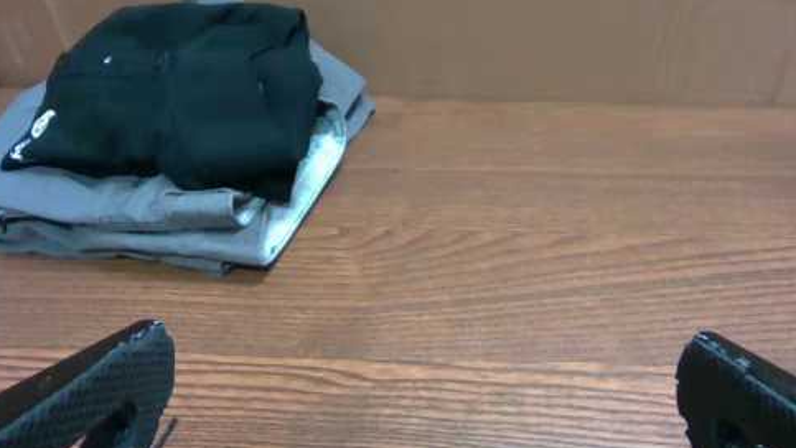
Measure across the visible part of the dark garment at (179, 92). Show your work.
Physical size ~ 20.3 cm
Edge pixels: (48, 77), (317, 108)
Size in the image = sqrt((317 - 48)**2 + (108 - 77)**2) = 271 px
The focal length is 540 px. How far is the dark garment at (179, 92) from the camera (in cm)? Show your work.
Depth = focal length * physical size / size in the image = 540 * 20.3 / 271 = 40.5 cm
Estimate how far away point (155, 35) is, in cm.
43.7
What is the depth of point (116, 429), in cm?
8.2
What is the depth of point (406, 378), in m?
0.289
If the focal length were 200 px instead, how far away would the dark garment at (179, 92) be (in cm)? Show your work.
Depth = focal length * physical size / size in the image = 200 * 20.3 / 271 = 15.0 cm
